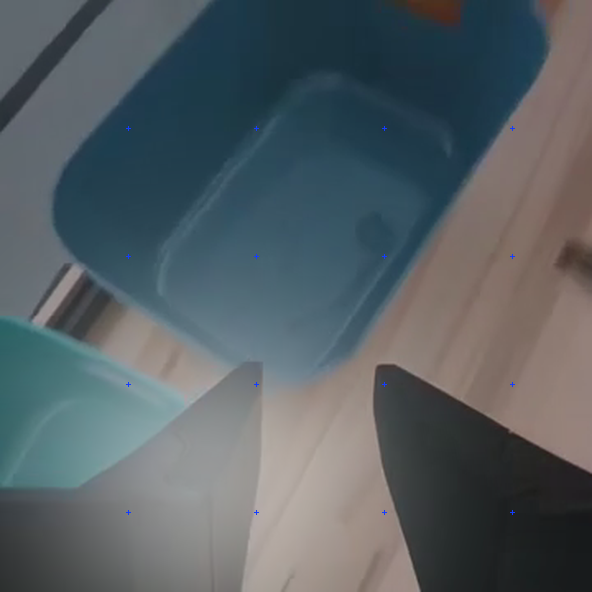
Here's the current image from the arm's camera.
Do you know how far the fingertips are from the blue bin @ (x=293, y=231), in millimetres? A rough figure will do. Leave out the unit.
287

